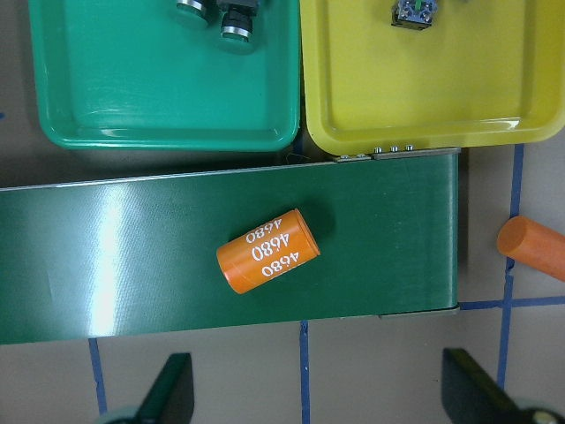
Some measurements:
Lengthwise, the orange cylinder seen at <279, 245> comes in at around 3.3 inches.
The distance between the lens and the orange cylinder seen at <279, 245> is 13.6 inches.
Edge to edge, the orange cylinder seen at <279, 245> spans 1.8 inches.
